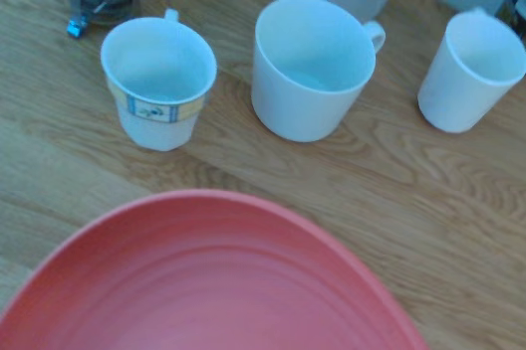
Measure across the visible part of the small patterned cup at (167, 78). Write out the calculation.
True span ~ 8.2 cm
Edge pixels: (113, 97), (217, 61)
Apparent span = sqrt((217 - 113)**2 + (97 - 61)**2) = 110 px
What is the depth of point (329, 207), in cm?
54.7
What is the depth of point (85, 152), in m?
0.494
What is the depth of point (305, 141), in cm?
56.4
